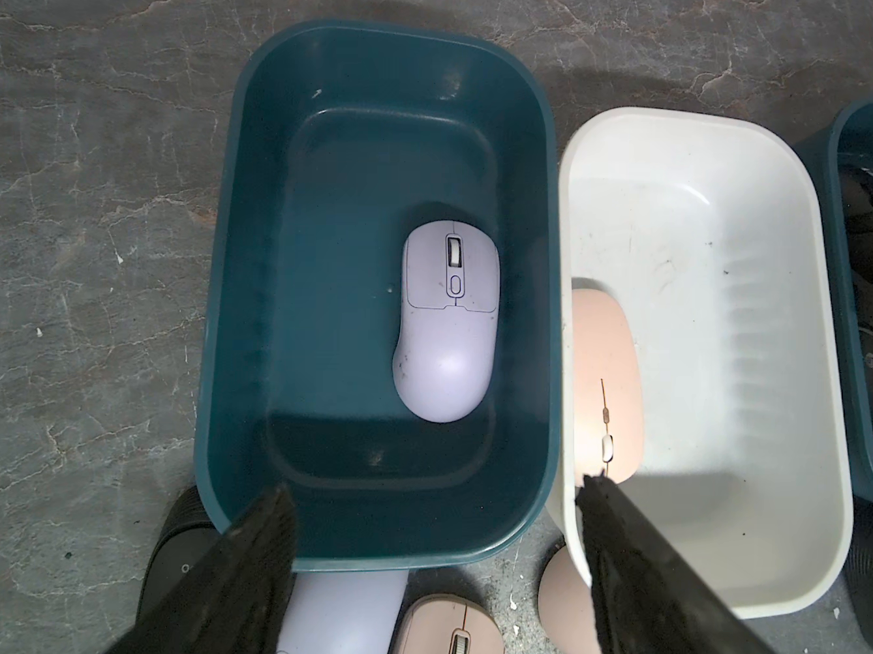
The lateral move that lines the hand up with the pink mouse @ (605,366) is 10 centimeters to the right.
Distance from the claw tips to the white box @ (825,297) is estimated at 26 centimeters.
The forward offset of the lavender mouse @ (448,325) from the gripper's fingertips along the gripper's pointing direction is 14 centimeters.
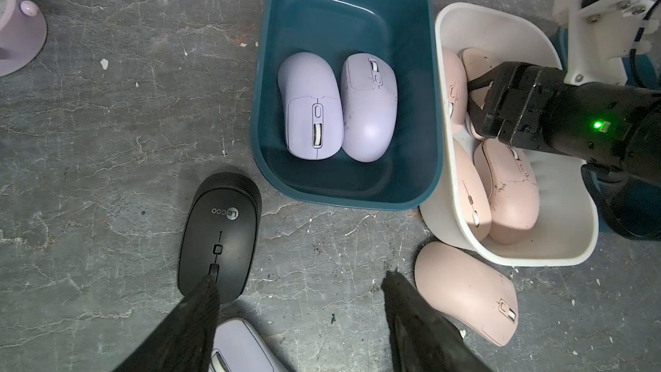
The lateral move that lines the hand up with the pink mouse @ (468,294) is 15 centimeters to the right.
Distance from the claw tips to the black mouse @ (220,235) is estimated at 13 centimeters.
The forward offset of the pink mouse @ (468,294) from the gripper's fingertips along the gripper's pointing direction is 9 centimeters.
